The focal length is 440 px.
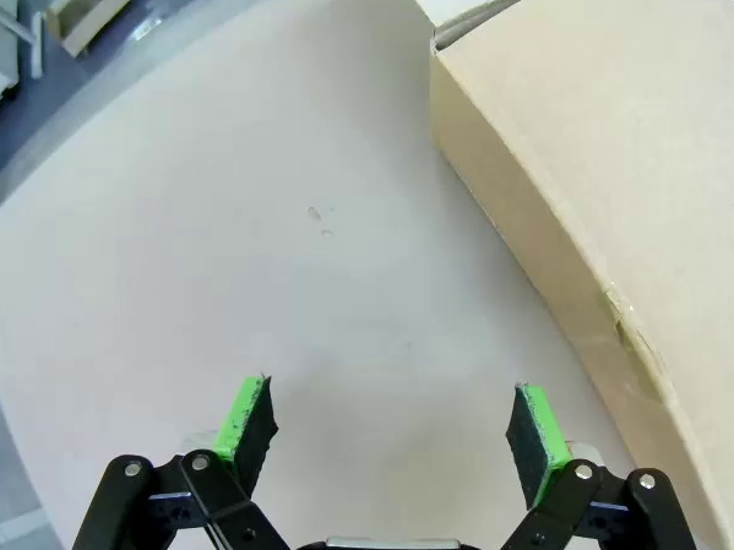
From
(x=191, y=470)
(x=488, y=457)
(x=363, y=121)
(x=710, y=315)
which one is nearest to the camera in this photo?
(x=191, y=470)

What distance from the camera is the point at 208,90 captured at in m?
0.27

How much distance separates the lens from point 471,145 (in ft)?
0.59

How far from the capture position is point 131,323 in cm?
26.2

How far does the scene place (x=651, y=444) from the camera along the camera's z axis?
0.528ft

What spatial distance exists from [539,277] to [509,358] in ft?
0.16

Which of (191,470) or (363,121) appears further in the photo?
(363,121)

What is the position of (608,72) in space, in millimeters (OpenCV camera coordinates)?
(84, -71, 128)

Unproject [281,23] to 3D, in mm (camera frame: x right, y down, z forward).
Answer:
(-60, -175, 272)

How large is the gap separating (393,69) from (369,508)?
0.26m

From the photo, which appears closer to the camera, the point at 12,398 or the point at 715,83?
the point at 715,83

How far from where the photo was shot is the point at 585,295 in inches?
6.04

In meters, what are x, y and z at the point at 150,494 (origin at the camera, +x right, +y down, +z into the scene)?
(-0.052, 0.052, 0.088)

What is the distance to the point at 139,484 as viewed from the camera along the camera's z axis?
8.6cm

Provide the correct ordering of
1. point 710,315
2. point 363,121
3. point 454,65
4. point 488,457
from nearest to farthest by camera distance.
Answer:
point 710,315, point 454,65, point 488,457, point 363,121

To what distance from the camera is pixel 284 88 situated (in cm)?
26.5

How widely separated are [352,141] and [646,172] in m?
0.17

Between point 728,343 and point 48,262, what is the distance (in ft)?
1.32

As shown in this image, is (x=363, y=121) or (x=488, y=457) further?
(x=363, y=121)

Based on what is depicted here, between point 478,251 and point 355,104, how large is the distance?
0.376 ft

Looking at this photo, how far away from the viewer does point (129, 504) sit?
80mm

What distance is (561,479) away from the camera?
0.09 m

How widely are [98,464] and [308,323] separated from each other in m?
0.19
